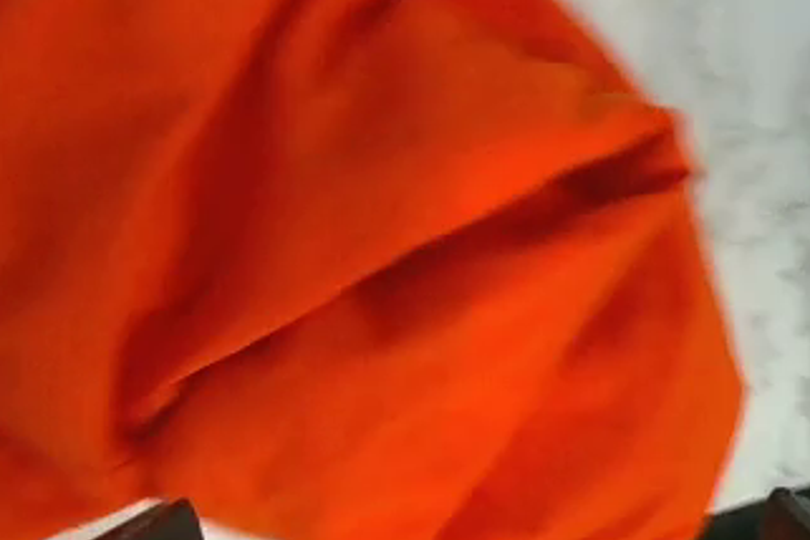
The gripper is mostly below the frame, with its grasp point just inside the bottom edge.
Prompt: How much lateral travel brings the tool tip in line with the orange cloth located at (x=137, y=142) in centimeters? Digits only. Positive means right.
Response: -8.5

Prompt: what's the forward distance to the orange cloth from the fingertips along the gripper's pointing direction
Report lengths in centimeters. Digits only.
Response: 12.5

